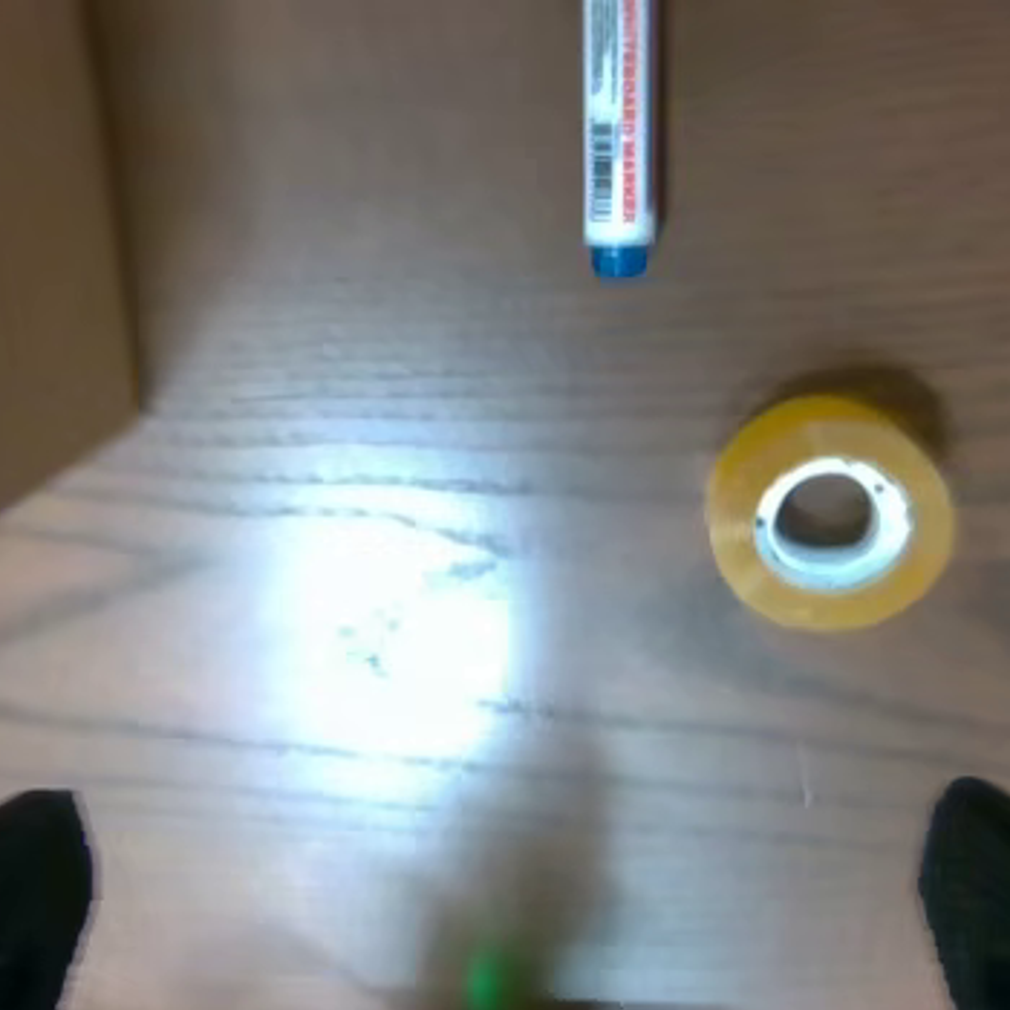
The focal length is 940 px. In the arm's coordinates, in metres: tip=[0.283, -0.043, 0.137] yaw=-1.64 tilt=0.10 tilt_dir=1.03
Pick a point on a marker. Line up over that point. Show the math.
Marker: pixel (633, 67)
Going straight down, the gripper lands at: (557, 429)
Offset right in the picture ≈ 0.014 m
Offset up in the picture ≈ 0.081 m
Picture right, in the arm's axes = (cos(yaw), sin(yaw)) = (cos(-1.64), sin(-1.64)) = (-0.069, -0.998)
Picture up, in the arm's axes = (-sin(yaw), cos(yaw)) = (0.998, -0.069)
Move = offset right × picture right + offset up × picture up = 0.014 × (-0.069, -0.998) + 0.081 × (0.998, -0.069) = (0.080, -0.020) m
New position = tip + move = (0.283, -0.043) + (0.080, -0.020) = (0.363, -0.063) m
Distance to move = √(0.080² + (-0.020)²) = 0.082 m
Lined up already (within 0.02 m)? 0.082 ≥ 0.02, so no
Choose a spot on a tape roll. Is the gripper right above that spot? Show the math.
Tape roll: pixel (818, 587)
Going straight down, the gripper lands at: (557, 429)
Offset right in the picture ≈ 0.065 m
Offset up in the picture ≈ -0.034 m
Picture right, in the arm's axes = (cos(yaw), sin(yaw)) = (cos(-1.64), sin(-1.64)) = (-0.069, -0.998)
Picture up, in the arm's axes = (-sin(yaw), cos(yaw)) = (0.998, -0.069)
Move = offset right × picture right + offset up × picture up = 0.065 × (-0.069, -0.998) + (-0.034) × (0.998, -0.069) = (-0.038, -0.063) m
New position = tip + move = (0.283, -0.043) + (-0.038, -0.063) = (0.245, -0.106) m
Distance to move = √((-0.038)² + (-0.063)²) = 0.074 m
Lined up (within 0.02 m)? 0.074 ≥ 0.02, so no
